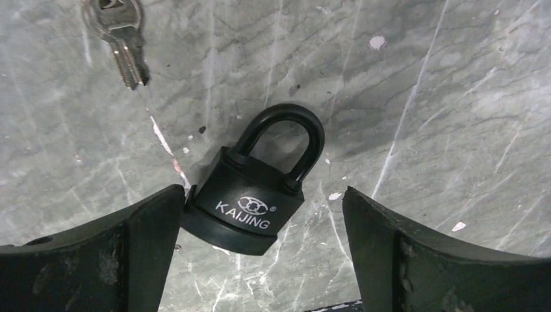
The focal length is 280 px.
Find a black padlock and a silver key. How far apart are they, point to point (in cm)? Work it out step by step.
Black padlock: pixel (245, 198), depth ≈ 14.3 cm
Silver key: pixel (112, 16), depth ≈ 11.7 cm
Gap in the image plane ≈ 9.6 cm
Depth gap = 14.3 − 11.7 = 2.6 cm
Distance = √(gap in the image plane² + depth gap²) = √(9.6² + 2.6²) = 9.9 cm
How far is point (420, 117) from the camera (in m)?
0.15
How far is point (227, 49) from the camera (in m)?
0.13
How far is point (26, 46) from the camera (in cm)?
12.1
